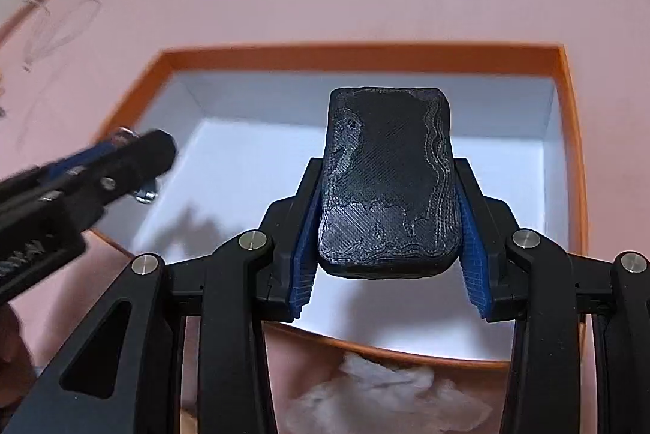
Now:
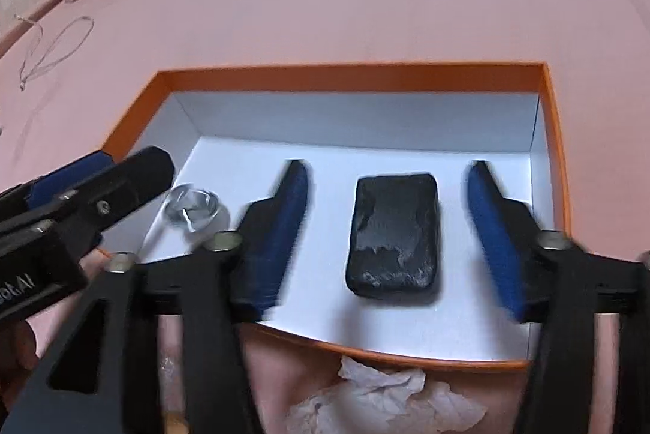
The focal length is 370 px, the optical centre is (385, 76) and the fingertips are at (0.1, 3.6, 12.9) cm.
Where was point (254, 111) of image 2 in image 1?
[261, 94]
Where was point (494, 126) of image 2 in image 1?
[507, 110]
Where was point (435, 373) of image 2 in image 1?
[442, 370]
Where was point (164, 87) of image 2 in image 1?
[167, 67]
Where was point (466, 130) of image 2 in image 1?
[478, 114]
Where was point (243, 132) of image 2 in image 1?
[249, 113]
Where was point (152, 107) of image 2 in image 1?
[154, 87]
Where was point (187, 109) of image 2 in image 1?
[191, 89]
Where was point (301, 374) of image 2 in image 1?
[300, 368]
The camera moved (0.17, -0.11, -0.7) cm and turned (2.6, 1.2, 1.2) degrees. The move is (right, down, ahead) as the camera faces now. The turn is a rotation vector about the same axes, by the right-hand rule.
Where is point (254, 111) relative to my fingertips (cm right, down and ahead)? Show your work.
Same point in image 1: (261, 94)
Lens distortion: small
Corrected for the turn = (261, 94) rotated by (-2.6, -1.2, -1.2) degrees = (252, 114)
Parallax in y = 114 - 111 = 3 px, too small to triangulate
Depth ≈ 22.5 cm
Right of the camera ≈ -8.3 cm
Down from the camera ≈ 2.3 cm
Offset = (right, down, depth) - fingertips = (-8.3, 2.3, 22.5) - (0.1, 3.6, 12.9) = (-8.4, -1.3, 9.6) cm
If I closed now, would that point be between the fingertips? no
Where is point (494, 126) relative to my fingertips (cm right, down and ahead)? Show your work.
Same point in image 1: (507, 110)
Lens distortion: small
Corrected for the turn = (507, 110) rotated by (-2.6, -1.2, -1.2) degrees = (500, 124)
Parallax in x = 500 - 494 = 6 px, too small to triangulate
Depth ≈ 18.5 cm
Right of the camera ≈ 5.7 cm
Down from the camera ≈ 2.6 cm
Offset = (right, down, depth) - fingertips = (5.7, 2.6, 18.5) - (0.1, 3.6, 12.9) = (5.6, -1.0, 5.6) cm
If I closed now, would that point be between the fingertips? no
